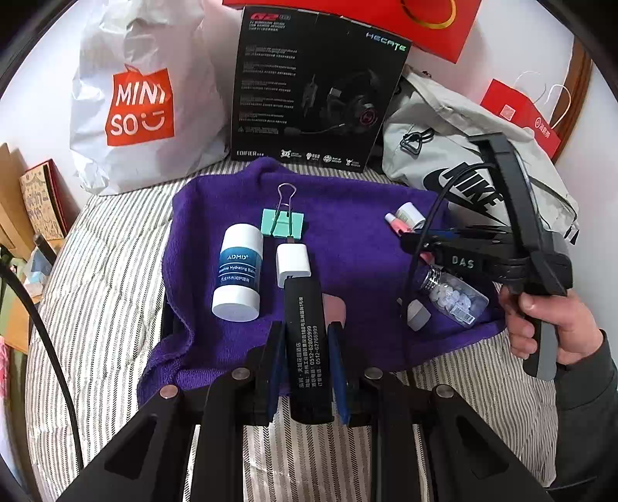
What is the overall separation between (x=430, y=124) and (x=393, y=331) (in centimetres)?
29.9

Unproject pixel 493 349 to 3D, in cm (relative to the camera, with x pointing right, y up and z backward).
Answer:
(22.9, -9.9, -20.9)

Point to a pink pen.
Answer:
[396,225]

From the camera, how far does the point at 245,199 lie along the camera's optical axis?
0.24 m

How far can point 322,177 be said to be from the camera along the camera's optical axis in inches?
10.34

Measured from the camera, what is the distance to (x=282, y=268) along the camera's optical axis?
7.43 inches

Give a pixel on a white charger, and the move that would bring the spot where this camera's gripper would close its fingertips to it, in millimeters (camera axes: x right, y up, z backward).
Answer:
(292,265), offset (-10, 37, -60)

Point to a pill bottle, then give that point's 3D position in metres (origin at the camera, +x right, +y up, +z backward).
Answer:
(454,297), at (0.151, -0.030, -0.205)

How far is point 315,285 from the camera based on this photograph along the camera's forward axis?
13.0 cm

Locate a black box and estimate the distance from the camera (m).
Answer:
[307, 348], 0.110 m

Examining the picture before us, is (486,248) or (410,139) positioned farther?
(410,139)

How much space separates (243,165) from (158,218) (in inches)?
5.81

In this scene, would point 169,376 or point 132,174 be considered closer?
point 169,376

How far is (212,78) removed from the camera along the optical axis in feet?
0.63

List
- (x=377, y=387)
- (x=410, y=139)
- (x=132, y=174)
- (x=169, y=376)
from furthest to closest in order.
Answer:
(x=410, y=139) > (x=132, y=174) > (x=169, y=376) > (x=377, y=387)

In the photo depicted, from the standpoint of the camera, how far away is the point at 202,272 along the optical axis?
0.20 m

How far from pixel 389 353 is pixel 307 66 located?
12.87 inches

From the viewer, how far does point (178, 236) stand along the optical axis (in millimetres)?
183

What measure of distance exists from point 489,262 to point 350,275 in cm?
13.1

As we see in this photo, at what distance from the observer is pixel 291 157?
0.33m

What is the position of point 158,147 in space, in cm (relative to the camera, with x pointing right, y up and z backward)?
(-16.6, 13.6, -20.3)
